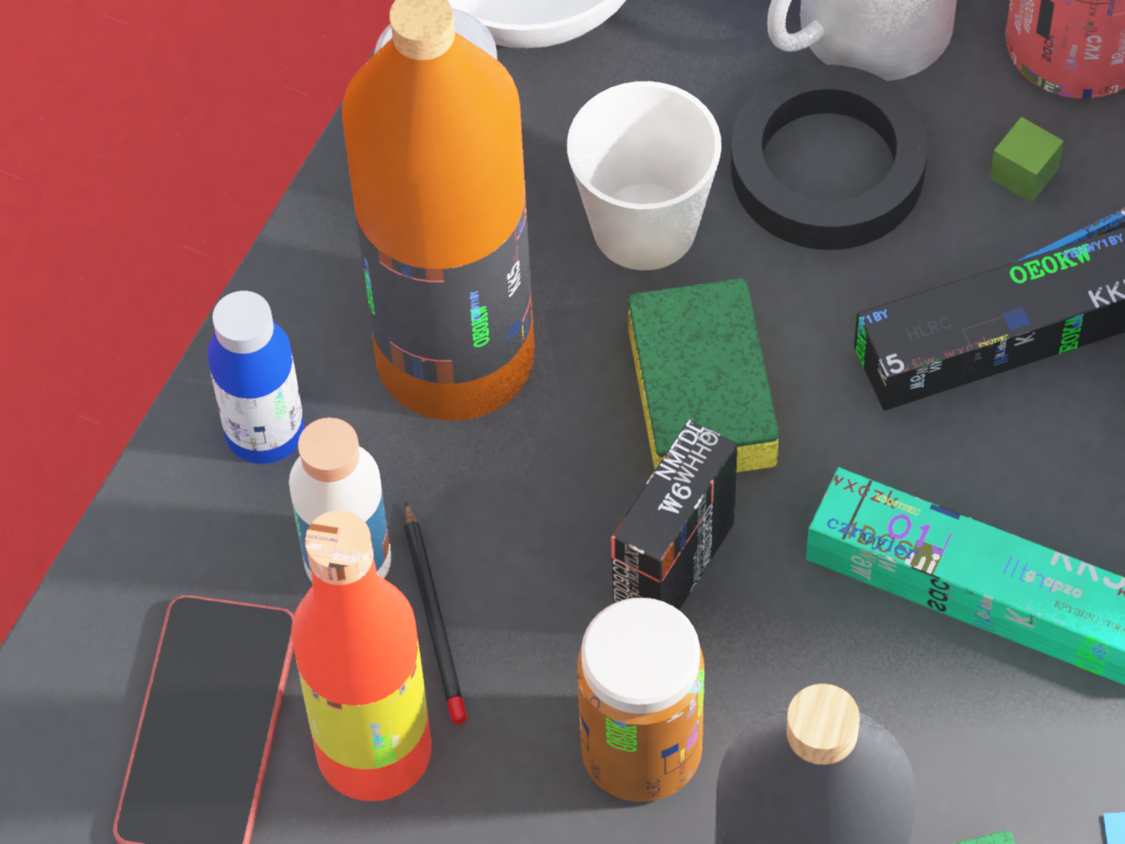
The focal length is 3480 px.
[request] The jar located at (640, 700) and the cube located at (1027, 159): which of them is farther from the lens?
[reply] I think the cube.
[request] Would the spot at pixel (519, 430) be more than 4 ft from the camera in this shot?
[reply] Yes
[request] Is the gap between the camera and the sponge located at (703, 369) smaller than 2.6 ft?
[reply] No
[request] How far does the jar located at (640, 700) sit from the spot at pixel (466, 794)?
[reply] About 0.5 ft.
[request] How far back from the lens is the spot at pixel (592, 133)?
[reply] Depth: 6.3 ft.
